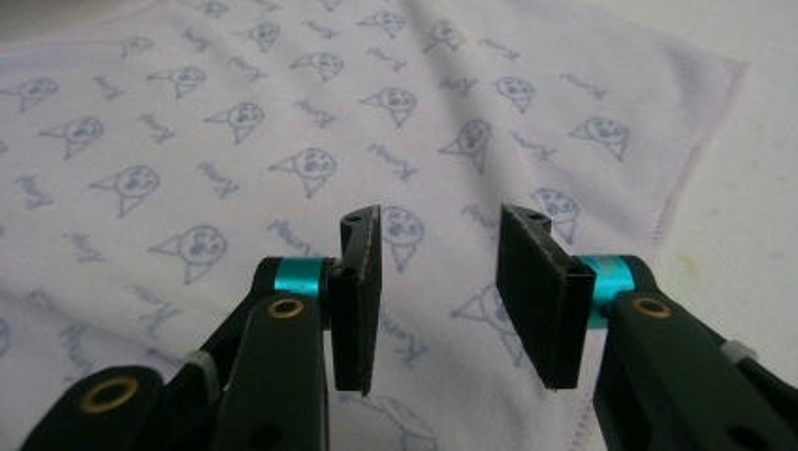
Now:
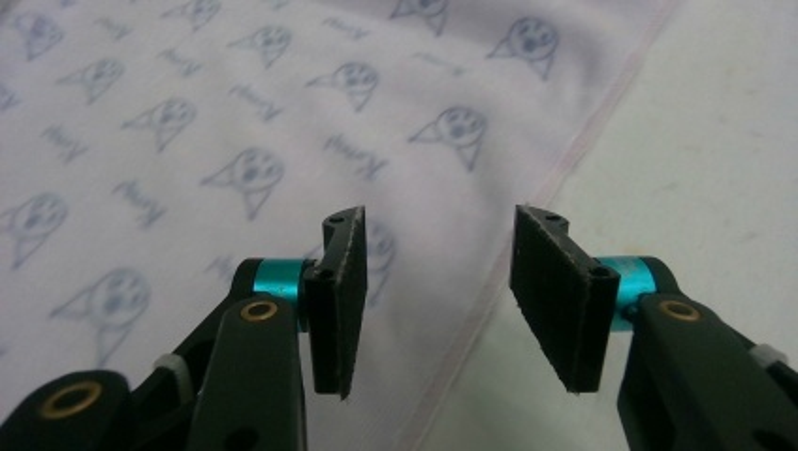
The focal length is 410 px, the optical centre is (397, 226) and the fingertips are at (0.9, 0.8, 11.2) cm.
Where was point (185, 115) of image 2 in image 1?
[255, 117]
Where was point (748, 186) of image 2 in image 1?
[775, 218]
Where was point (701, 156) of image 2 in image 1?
[737, 191]
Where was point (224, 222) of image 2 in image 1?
[287, 199]
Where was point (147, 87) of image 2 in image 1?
[225, 92]
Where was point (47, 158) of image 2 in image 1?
[143, 138]
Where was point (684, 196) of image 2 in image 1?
[724, 220]
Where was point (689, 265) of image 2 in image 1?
[730, 273]
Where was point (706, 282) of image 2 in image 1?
[742, 287]
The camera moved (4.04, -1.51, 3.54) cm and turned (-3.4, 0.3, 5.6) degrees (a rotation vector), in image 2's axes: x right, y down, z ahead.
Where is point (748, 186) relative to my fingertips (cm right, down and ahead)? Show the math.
In image 1: (775, 218)
Lens distortion: small
Without the rotation = (775, 218) rotated by (3.4, -0.3, -5.6) degrees = (769, 157)
Disparity in y = 157 - 186 = -29 px
Pixels from centre = 157 - 226 = -69 px
Depth = (focal length · move down - pixels from centre · move ahead) / disparity = (410 · (-1.51) - (-69) · 3.54) / (-29) = (-619.1 - (-244.26)) / (-29) = -374.84 / (-29) = 12.9 cm
Right of the camera ≈ 11.2 cm
Down from the camera ≈ -1.3 cm
Offset = (right, down, depth) - fingertips = (11.2, -1.3, 12.9) - (0.9, 0.8, 11.2) = (10.3, -2.1, 1.7) cm
Between the fingers? no
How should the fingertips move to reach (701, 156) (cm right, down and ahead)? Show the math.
In image 1: (737, 191)
Lens distortion: small, but the parallax is too slight for a reliable depth
Depth by eye ≈ 14.5 cm
Right of the camera ≈ 10.9 cm
Down from the camera ≈ -2.5 cm
Offset = (right, down, depth) - fingertips = (10.9, -2.5, 14.5) - (0.9, 0.8, 11.2) = (10.0, -3.3, 3.3) cm
Between the fingers? no
